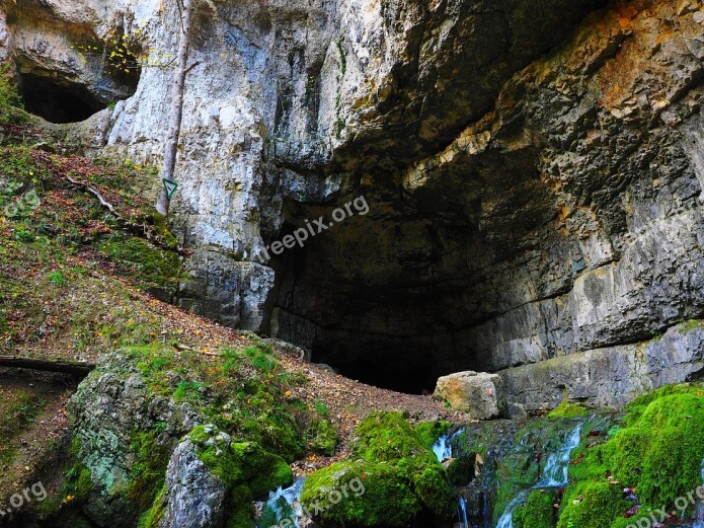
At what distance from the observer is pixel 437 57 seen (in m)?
13.4

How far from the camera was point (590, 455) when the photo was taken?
22.0 feet

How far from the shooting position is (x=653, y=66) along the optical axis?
1120cm

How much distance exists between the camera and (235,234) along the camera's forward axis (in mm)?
16213

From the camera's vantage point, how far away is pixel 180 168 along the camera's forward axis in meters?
16.9

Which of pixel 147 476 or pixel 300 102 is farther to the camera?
pixel 300 102

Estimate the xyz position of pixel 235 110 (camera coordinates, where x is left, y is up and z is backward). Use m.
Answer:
(4.01, 5.26, -17.88)

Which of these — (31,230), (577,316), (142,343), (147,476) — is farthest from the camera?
(577,316)

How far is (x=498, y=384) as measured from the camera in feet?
40.8

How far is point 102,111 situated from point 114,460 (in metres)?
15.8

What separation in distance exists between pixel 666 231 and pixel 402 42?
7838mm

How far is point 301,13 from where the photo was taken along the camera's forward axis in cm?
1982

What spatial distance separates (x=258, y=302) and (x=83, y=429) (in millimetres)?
8041

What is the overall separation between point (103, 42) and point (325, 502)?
21.8m

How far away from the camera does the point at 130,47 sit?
817 inches

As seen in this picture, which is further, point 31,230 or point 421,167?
point 421,167

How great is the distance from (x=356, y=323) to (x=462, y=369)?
16.2ft

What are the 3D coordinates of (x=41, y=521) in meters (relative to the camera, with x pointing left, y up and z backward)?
(4.00, -3.31, -6.64)

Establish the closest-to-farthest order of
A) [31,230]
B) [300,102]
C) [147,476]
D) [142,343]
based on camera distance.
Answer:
[147,476] < [142,343] < [31,230] < [300,102]

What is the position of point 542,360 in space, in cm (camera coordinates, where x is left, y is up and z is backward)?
(-615, -311, -1721)

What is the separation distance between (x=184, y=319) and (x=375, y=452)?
5.75 m

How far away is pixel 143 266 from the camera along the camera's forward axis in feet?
43.3

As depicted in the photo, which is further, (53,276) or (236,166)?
(236,166)
